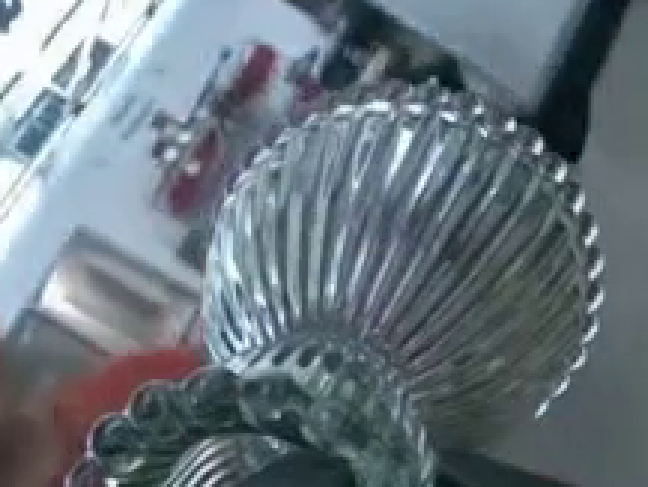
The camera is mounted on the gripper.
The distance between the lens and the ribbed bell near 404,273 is 0.4 feet.
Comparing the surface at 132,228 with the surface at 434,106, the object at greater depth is the surface at 132,228.
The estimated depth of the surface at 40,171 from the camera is 14.5 feet.
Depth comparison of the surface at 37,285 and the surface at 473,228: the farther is the surface at 37,285.
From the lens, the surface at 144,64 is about 14.9 feet away.
